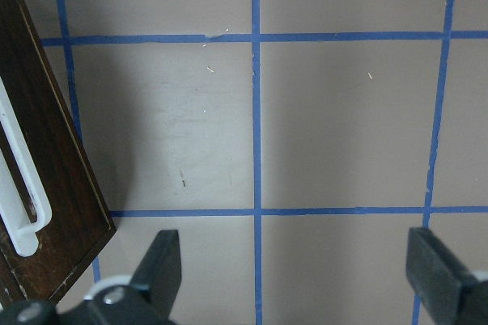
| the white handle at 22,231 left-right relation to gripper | left |
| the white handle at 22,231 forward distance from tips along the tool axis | 0.171m |
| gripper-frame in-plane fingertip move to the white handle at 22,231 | left by 0.240m, down by 0.078m |
